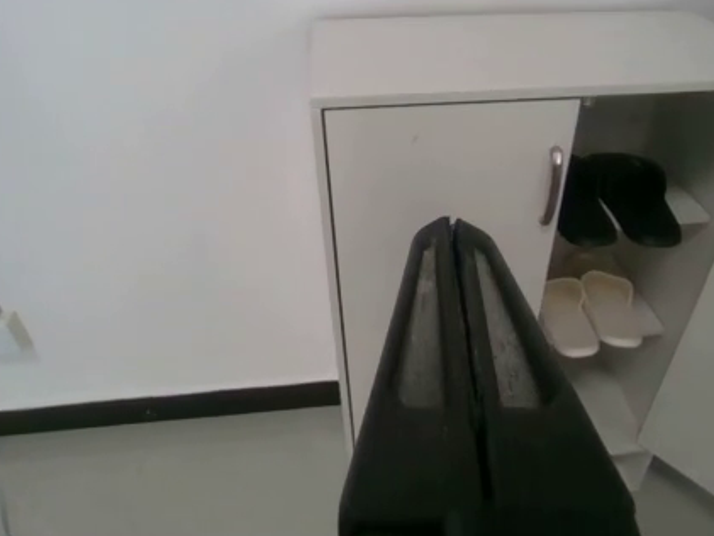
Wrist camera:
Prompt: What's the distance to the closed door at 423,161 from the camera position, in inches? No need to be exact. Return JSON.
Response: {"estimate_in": 20}

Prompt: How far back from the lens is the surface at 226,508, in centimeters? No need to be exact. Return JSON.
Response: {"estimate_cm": 100}

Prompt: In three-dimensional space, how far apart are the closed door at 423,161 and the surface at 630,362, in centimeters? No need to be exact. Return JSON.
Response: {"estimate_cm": 63}

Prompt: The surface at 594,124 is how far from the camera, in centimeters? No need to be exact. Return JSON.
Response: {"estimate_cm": 80}

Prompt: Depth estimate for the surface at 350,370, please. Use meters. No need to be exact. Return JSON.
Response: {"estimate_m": 0.66}

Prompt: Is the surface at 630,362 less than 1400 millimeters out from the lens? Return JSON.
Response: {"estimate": true}

